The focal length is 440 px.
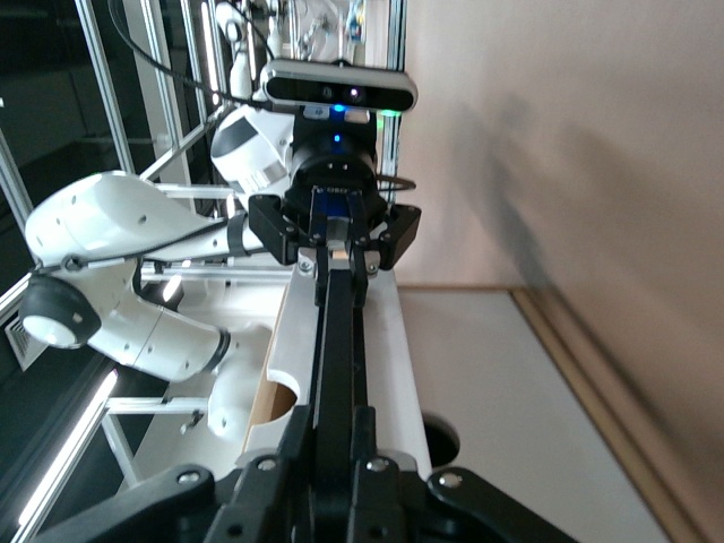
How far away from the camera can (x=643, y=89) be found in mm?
221

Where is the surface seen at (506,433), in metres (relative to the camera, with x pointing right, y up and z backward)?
(0.076, -0.087, -0.235)

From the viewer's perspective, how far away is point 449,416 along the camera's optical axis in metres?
0.244

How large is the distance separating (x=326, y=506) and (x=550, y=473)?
140mm

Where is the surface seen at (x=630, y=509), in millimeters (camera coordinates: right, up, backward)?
(120, -107, -196)

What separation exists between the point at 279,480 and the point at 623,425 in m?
0.205

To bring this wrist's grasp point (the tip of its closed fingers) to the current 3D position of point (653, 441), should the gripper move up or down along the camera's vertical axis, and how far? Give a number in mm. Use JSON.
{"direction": "down", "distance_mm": 23}

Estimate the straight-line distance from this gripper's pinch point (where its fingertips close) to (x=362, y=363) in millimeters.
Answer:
42

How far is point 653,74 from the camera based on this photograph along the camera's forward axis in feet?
0.701

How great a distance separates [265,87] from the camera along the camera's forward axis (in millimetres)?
279

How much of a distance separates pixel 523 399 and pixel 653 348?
0.248 feet

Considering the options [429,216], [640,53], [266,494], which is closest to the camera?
[266,494]

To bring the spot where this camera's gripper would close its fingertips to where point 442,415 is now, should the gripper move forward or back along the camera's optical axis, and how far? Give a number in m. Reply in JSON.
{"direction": "forward", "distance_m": 0.081}

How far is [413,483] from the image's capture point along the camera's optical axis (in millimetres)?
118

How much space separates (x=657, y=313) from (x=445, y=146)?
1.612 feet

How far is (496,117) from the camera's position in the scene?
0.436 meters

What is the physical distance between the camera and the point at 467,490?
4.17 inches

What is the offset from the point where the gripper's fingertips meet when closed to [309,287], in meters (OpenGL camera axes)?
(-0.022, 0.051, -0.095)

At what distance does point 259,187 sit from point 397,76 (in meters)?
0.181

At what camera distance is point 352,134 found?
31.1 cm

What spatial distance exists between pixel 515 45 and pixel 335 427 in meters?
0.378

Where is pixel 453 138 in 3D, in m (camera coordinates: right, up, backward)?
(0.123, 0.187, -0.608)

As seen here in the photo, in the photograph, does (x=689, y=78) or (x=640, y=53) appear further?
(x=640, y=53)

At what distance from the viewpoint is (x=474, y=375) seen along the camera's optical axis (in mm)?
275

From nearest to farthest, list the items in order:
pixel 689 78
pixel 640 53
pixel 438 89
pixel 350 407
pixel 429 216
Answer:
pixel 350 407, pixel 689 78, pixel 640 53, pixel 438 89, pixel 429 216

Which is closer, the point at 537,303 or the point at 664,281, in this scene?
the point at 664,281

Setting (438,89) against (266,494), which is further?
(438,89)
